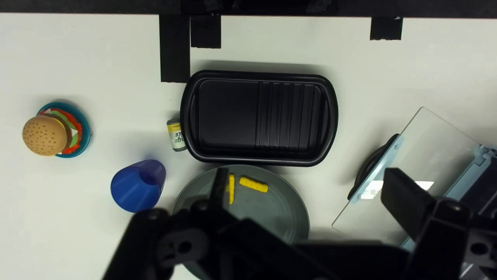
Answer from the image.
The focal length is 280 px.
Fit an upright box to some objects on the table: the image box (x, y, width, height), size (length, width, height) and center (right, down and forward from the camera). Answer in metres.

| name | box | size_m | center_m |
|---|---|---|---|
| toy hamburger | [23, 102, 67, 56] | [0.090, 0.069, 0.068] | [-0.317, -0.012, 0.482] |

